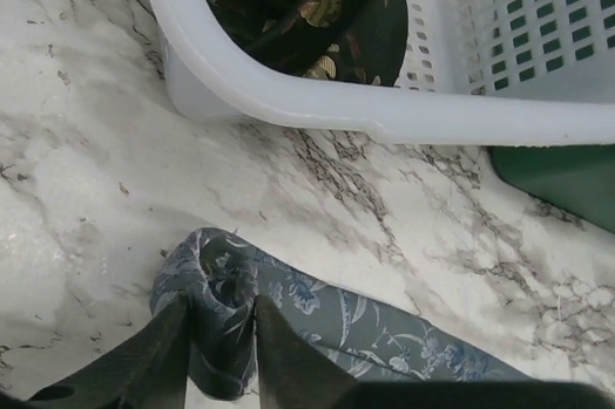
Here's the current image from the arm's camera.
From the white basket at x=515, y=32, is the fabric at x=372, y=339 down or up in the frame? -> down
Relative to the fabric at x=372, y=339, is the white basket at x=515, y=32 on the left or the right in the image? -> right
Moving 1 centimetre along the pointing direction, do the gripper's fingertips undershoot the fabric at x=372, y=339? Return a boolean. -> true
